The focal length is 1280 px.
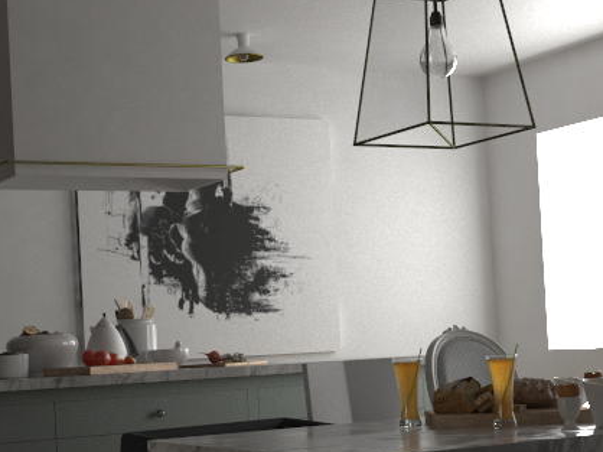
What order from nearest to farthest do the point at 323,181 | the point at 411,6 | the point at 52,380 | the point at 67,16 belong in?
the point at 411,6
the point at 52,380
the point at 67,16
the point at 323,181

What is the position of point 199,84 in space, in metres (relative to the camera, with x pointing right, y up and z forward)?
(-0.41, 0.57, 5.22)

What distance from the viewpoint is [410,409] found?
3048 millimetres

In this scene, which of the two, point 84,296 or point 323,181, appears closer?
point 84,296

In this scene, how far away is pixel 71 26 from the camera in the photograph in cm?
496

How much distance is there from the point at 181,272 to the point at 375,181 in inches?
55.3

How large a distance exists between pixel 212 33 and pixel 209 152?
488mm

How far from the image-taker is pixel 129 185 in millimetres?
5436

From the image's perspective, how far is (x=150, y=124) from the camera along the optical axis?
5.09 m

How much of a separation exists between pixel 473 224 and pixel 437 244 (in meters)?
0.30

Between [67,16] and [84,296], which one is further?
[84,296]

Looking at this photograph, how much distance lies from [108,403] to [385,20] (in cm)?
207

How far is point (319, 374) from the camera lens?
146 inches

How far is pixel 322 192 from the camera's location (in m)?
7.31

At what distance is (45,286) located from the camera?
21.1ft

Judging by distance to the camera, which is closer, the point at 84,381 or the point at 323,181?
the point at 84,381

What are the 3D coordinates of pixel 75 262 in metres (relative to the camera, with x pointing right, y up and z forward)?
(-1.16, -0.18, 6.54)

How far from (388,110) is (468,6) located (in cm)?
343

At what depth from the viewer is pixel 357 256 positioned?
743 cm

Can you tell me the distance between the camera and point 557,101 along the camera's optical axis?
294 inches

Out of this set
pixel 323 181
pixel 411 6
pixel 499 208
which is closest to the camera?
pixel 411 6

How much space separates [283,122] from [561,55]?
163cm

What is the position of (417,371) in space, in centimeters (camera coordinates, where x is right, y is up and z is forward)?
(28, -35, 306)
